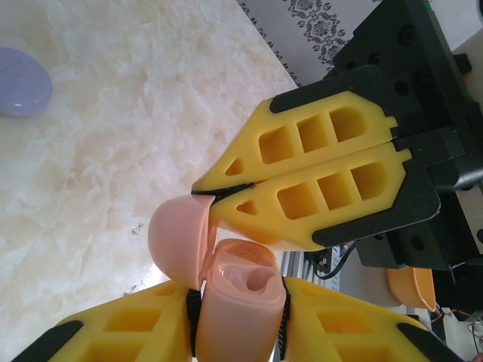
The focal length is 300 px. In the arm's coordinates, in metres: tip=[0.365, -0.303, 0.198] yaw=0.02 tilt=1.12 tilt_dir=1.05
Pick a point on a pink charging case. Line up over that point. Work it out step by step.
Pink charging case: pixel (238, 317)
Going straight down, the gripper lands at: (49, 303)
Offset right in the image ≈ -0.014 m (measured parallel to the ground, though from here the point appears right of the landing spot)
Offset up in the image ≈ -0.008 m
Image right, in the arm's axes = (cos(yaw), sin(yaw)) = (cos(0.02), sin(0.02)) = (1.000, 0.020)
Image up, in the arm's axes = (-sin(yaw), cos(yaw)) = (-0.020, 1.000)
Move = offset right × image right + offset up × image up = -0.014 × (1.000, 0.020) + (-0.008) × (-0.020, 1.000) = (-0.014, -0.008) m
Goal = tip + move = (0.365, -0.303) + (-0.014, -0.008) = (0.351, -0.311) m
Length of the move = √((-0.014)² + (-0.008)²) = 0.016 m
Already lined up (within 0.02 m)? 0.016 < 0.02, so yes
